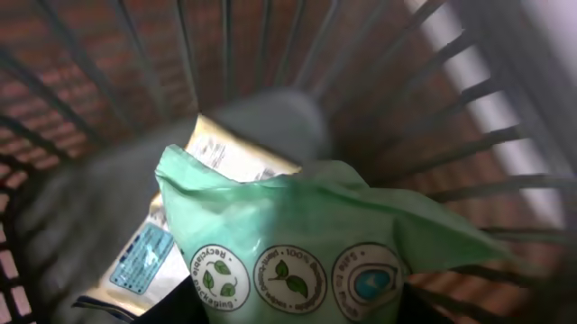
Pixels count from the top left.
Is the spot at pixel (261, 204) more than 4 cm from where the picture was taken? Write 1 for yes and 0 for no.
1

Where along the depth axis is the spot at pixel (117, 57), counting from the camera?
Estimated at 21.2 cm.

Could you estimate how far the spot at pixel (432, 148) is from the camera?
Close to 25.8 cm.

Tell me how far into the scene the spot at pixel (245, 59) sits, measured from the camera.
The depth is 28.9 cm.

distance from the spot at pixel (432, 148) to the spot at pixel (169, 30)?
It's about 23.4 cm.

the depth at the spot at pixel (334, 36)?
29.2 cm from the camera.

